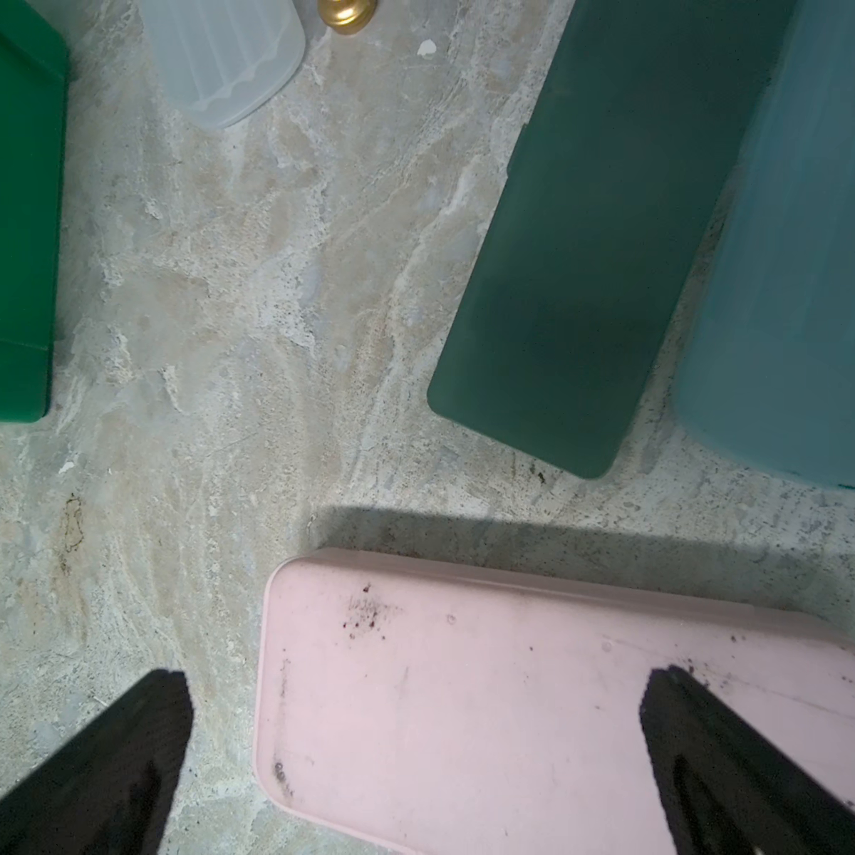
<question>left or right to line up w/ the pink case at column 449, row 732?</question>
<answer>right</answer>
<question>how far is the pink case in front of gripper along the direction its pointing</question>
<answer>approx. 1.5 inches</answer>
